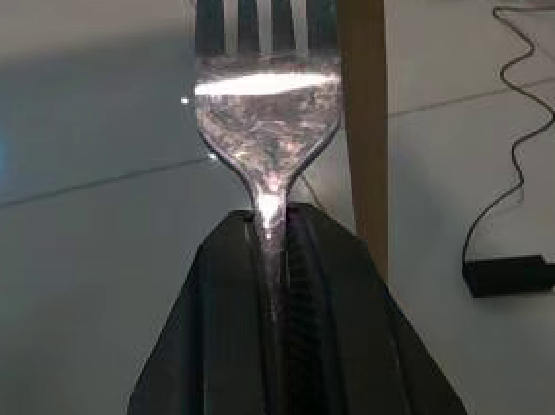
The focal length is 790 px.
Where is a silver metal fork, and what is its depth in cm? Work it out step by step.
Location: (265, 102)
Endpoints: (197, 74), (339, 74)
Size in pixels = 339 - 197 = 142 px
Physical size ≈ 2.3 cm
Depth = focal length × physical size / size in pixels = 790 × 2.3 / 142 = 12.8 cm
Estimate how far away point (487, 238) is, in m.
1.11
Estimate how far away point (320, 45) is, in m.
0.13
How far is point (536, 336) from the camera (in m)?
0.99
